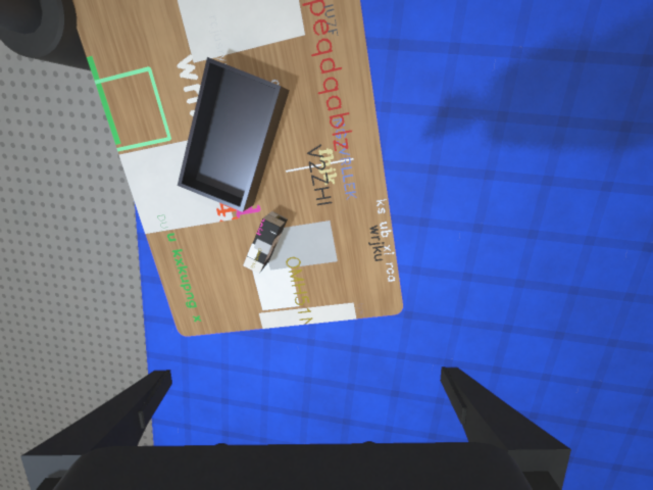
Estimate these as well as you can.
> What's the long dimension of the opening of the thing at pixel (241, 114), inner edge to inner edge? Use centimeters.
12 cm
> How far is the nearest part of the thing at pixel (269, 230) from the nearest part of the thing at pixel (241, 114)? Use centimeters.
2 cm
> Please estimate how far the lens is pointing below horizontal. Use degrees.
71°
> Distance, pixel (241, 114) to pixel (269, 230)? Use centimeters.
13 cm
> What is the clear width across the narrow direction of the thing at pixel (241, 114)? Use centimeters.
7 cm
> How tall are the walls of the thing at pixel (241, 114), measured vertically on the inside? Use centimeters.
3 cm
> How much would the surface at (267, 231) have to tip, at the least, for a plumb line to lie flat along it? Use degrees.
90°
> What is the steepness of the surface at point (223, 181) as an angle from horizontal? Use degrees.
0°
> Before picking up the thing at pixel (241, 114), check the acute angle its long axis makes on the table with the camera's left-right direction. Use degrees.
69°
